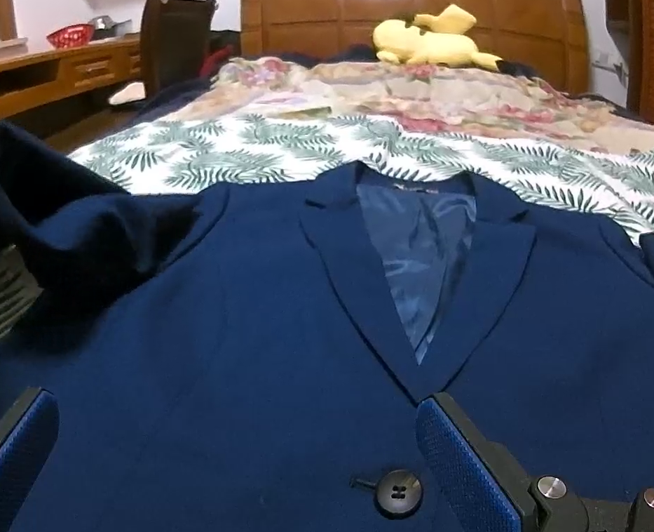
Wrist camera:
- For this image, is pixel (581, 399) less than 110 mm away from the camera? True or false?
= false
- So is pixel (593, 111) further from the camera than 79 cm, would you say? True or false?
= true
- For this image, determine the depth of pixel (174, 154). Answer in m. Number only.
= 0.594
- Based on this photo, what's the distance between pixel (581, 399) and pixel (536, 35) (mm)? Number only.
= 1738
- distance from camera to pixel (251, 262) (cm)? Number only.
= 30.8
